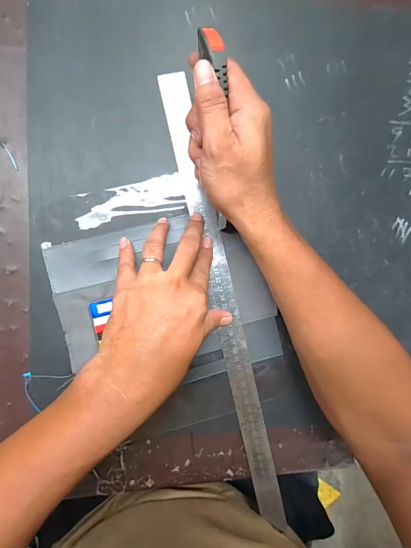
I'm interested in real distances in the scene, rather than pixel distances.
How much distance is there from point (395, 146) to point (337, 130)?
2.83 inches

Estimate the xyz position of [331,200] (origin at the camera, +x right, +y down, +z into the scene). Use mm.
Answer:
(142, -83, 341)

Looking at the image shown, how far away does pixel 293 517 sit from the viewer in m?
0.43

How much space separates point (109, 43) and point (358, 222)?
327 mm

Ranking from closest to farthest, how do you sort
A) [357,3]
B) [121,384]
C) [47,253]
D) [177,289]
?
[121,384] < [177,289] < [47,253] < [357,3]

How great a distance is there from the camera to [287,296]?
0.27 m

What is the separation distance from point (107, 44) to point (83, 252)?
213 millimetres

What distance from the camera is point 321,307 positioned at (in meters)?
0.26

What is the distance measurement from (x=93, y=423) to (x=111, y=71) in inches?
12.84

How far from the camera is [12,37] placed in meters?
0.29

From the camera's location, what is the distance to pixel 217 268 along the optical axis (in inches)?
12.96

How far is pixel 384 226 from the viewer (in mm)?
351

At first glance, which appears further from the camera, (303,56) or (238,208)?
(303,56)

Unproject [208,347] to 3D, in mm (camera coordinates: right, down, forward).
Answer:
(3, 80, 330)

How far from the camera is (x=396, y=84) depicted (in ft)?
1.14

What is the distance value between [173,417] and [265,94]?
36.7 cm

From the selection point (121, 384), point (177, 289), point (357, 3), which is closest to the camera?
point (121, 384)

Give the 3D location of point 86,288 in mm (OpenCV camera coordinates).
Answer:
(-123, 15, 313)

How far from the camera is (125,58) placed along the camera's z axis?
310mm

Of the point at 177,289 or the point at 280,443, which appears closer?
the point at 177,289

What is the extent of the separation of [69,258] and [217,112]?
19.9 cm

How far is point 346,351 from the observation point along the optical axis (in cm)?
25.9

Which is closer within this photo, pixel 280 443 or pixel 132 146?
pixel 132 146
